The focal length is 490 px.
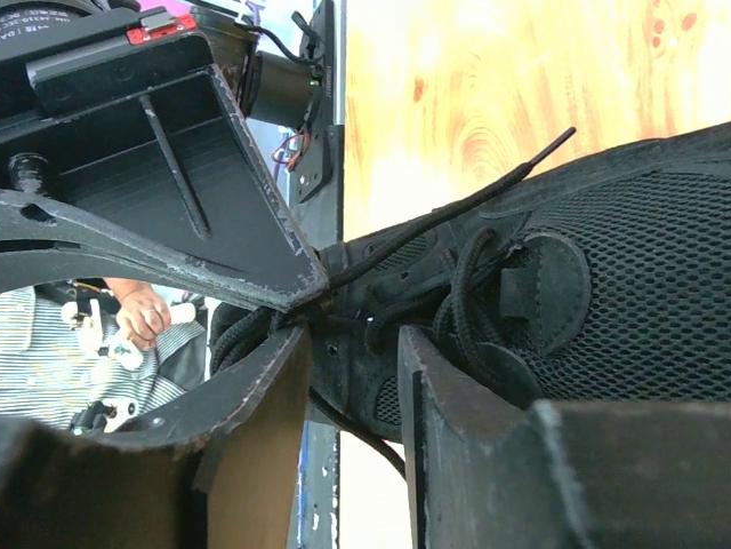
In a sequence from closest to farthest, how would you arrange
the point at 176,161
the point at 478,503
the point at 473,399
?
the point at 478,503
the point at 473,399
the point at 176,161

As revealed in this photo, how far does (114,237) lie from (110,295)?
2.974 feet

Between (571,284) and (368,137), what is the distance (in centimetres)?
30.2

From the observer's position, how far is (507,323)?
126 millimetres

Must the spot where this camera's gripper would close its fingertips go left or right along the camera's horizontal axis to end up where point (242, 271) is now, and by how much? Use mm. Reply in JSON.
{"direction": "left", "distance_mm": 30}

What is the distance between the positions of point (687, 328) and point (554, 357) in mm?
29

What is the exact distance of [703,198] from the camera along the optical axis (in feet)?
0.316

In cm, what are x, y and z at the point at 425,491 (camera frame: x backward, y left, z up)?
(-9.5, -1.2, -4.2)

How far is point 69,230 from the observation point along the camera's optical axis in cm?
14.0

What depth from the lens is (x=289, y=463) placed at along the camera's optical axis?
0.124 m

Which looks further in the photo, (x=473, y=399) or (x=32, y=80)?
(x=32, y=80)

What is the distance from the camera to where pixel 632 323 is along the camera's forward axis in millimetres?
99

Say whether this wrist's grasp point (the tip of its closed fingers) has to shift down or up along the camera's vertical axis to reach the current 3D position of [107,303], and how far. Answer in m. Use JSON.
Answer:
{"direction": "down", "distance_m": 0.038}

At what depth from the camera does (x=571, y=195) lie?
0.405 ft

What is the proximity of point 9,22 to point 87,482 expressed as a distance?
7.37 inches

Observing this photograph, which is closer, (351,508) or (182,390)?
(351,508)

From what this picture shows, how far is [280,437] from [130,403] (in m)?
0.967

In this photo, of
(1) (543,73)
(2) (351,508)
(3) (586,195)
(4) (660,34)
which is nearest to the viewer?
(3) (586,195)

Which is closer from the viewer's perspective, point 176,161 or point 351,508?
point 176,161

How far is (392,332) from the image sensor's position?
0.489 feet

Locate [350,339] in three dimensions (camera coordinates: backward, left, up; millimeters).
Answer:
(-159, 5, -21)

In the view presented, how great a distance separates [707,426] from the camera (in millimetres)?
33

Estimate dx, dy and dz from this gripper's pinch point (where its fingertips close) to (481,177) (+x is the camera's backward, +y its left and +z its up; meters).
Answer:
(-0.105, -0.065, 0.068)

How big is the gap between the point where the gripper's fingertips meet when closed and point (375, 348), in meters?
0.009

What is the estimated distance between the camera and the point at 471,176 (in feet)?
0.863

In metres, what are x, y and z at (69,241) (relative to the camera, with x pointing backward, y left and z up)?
(-0.145, 0.088, 0.010)

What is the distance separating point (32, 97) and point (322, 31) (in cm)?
39.4
